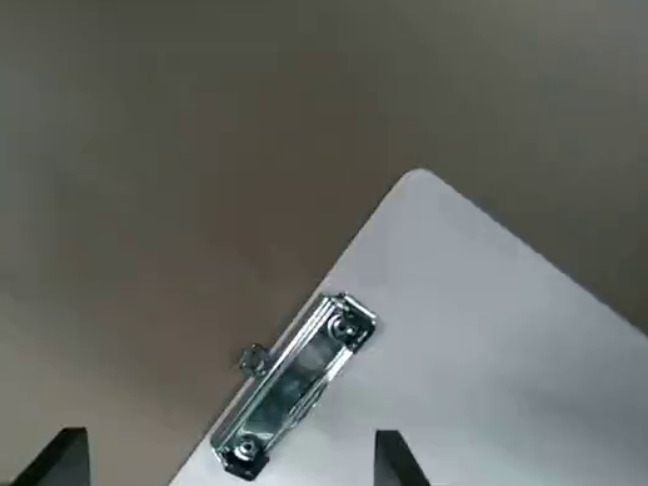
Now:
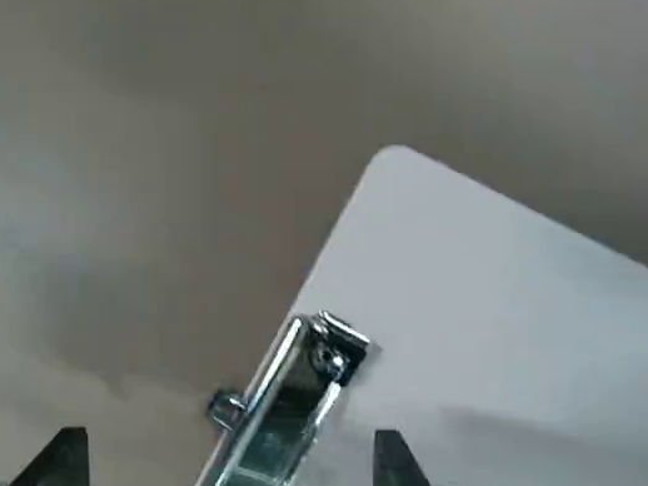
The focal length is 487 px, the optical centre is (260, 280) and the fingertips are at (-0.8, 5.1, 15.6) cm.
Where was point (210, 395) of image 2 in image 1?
[239, 349]
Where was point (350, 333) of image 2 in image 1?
[363, 311]
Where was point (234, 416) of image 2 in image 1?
[260, 366]
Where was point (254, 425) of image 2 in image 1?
[277, 374]
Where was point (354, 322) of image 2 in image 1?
[366, 303]
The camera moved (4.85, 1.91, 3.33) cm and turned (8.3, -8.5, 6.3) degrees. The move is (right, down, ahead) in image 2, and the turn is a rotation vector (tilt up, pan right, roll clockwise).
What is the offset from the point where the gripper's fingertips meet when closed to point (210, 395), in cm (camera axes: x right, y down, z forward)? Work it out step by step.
Same point in image 1: (239, 349)
Lens distortion: small
Without the rotation = (239, 349) rotated by (-8.3, 8.5, -6.3) degrees = (324, 422)
Parallax in x = 324 - 210 = 114 px
Pixels from centre = 324 - 260 = 64 px
Depth = (focal length * move right - pixels from centre * move ahead) / parallax = (487 * 4.85 - 64 * 3.33) / 114 = (2361.95 - 213.12) / 114 = 2148.83 / 114 = 18.8 cm
Right of the camera = (x - centre x) * depth / focal length = (210 - 260) * 18.8 / 487 = -1.9 cm
Down from the camera = (y - centre y) * depth / focal length = (395 - 280) * 18.8 / 487 = 4.4 cm
From the fingertips = (right, down, depth) - fingertips = (-1.9, 4.4, 18.8) - (-0.8, 5.1, 15.6) = (-1.1, -0.7, 3.2) cm
Between the fingers? no
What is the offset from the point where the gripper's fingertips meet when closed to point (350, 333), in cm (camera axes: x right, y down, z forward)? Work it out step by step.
Same point in image 1: (363, 311)
Lens distortion: small
Without the rotation = (363, 311) rotated by (-8.3, 8.5, -6.3) degrees = (451, 370)
Parallax in x = 451 - 350 = 101 px
Pixels from centre = 451 - 260 = 191 px
Depth = (focal length * move right - pixels from centre * move ahead) / parallax = (487 * 4.85 - 191 * 3.33) / 101 = (2361.95 - 636.03) / 101 = 1725.92 / 101 = 17.1 cm
Right of the camera = (x - centre x) * depth / focal length = (350 - 260) * 17.1 / 487 = 3.2 cm
Down from the camera = (y - centre y) * depth / focal length = (333 - 280) * 17.1 / 487 = 1.9 cm
From the fingertips = (right, down, depth) - fingertips = (3.2, 1.9, 17.1) - (-0.8, 5.1, 15.6) = (4.0, -3.2, 1.5) cm
Between the fingers? no
